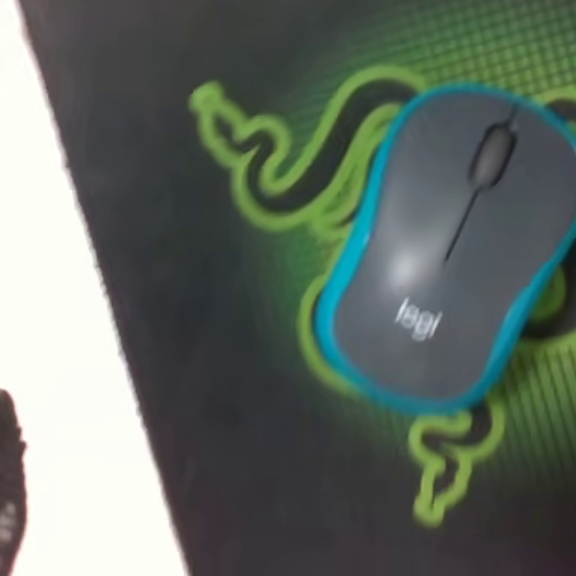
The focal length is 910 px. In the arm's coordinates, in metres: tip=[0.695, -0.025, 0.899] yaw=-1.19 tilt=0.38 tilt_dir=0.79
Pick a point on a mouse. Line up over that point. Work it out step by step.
Mouse: pixel (474, 210)
Where the gripper would land: (423, 314)
Offset right in the picture ≈ 0.013 m
Offset up in the picture ≈ 0.028 m
Picture right, in the arm's axes = (cos(yaw), sin(yaw)) = (cos(-1.19), sin(-1.19)) = (0.372, -0.928)
Picture up, in the arm's axes = (-sin(yaw), cos(yaw)) = (0.928, 0.372)
Move = offset right × picture right + offset up × picture up = 0.013 × (0.372, -0.928) + 0.028 × (0.928, 0.372) = (0.031, -0.002) m
New position = tip + move = (0.695, -0.025) + (0.031, -0.002) = (0.726, -0.027) m
Length of the move = √(0.031² + (-0.002)²) = 0.031 m
Lined up before moving (within 0.02 m)? 0.031 ≥ 0.02, so no
